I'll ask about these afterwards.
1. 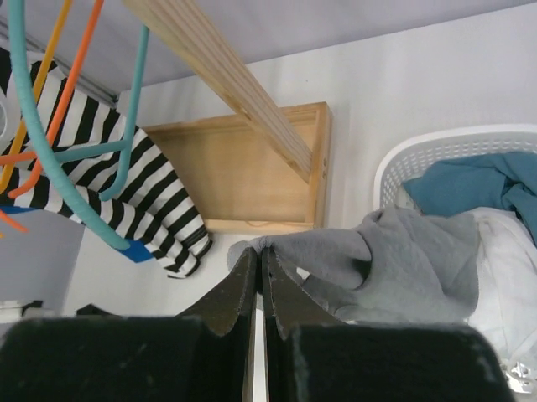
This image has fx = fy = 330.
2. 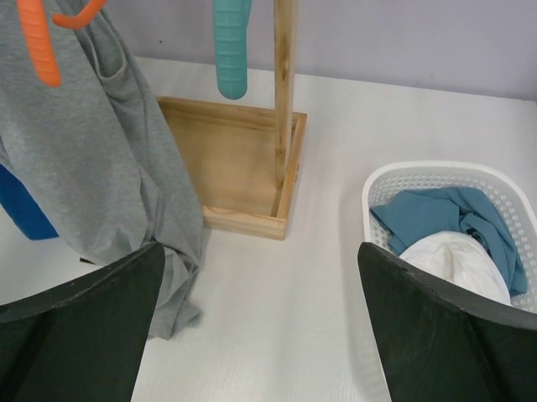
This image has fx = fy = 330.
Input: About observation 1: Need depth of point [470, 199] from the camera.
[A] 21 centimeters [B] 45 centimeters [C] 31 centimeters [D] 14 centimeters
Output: B
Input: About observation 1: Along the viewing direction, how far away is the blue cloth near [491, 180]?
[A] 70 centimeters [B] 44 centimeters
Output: B
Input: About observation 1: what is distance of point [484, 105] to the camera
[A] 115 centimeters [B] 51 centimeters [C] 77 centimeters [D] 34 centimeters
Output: B
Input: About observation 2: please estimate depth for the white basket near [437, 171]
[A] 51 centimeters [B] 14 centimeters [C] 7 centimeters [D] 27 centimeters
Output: A
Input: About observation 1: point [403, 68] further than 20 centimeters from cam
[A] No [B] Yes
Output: B
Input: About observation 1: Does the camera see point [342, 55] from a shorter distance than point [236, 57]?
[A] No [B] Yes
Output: A
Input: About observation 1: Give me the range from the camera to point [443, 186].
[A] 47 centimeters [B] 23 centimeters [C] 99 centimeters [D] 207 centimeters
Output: A
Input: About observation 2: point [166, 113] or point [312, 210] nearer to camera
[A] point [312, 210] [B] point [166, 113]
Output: A
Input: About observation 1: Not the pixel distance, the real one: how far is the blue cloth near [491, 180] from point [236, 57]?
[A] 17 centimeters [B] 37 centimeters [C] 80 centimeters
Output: B
